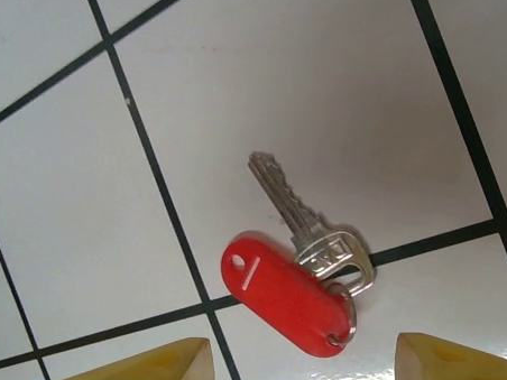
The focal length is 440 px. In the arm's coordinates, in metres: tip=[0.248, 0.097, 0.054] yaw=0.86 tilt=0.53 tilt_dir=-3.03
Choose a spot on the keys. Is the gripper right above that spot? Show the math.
Keys: pixel (284, 294)
Going straight down, the gripper lands at: (360, 295)
Offset right in the picture ≈ -0.023 m
Offset up in the picture ≈ 0.000 m
Picture right, in the arm's axes = (cos(yaw), sin(yaw)) = (cos(0.86), sin(0.86)) = (0.652, 0.758)
Picture up, in the arm's axes = (-sin(yaw), cos(yaw)) = (-0.758, 0.652)
Move = offset right × picture right + offset up × picture up = -0.023 × (0.652, 0.758) + 0.000 × (-0.758, 0.652) = (-0.015, -0.017) m
Goal = tip + move = (0.248, 0.097) + (-0.015, -0.017) = (0.233, 0.080) m
Distance to move = √((-0.015)² + (-0.017)²) = 0.023 m
Lined up (within 0.02 m)? 0.023 ≥ 0.02, so no
